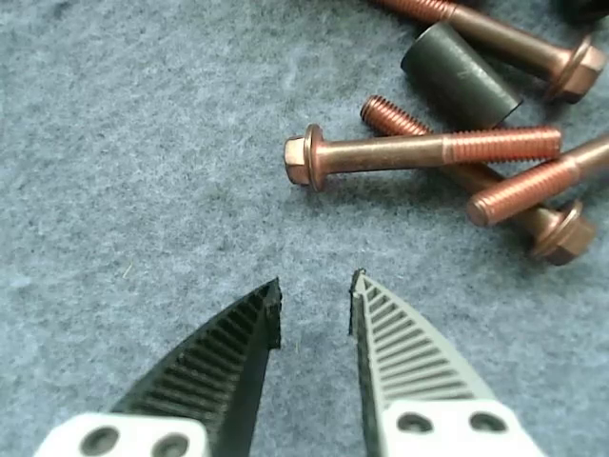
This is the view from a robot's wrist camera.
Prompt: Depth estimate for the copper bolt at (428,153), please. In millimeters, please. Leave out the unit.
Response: 120

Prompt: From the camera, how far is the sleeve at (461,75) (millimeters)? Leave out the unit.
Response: 125

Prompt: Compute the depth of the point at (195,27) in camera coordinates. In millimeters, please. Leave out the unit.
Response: 152

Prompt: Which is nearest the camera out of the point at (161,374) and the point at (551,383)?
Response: point at (161,374)

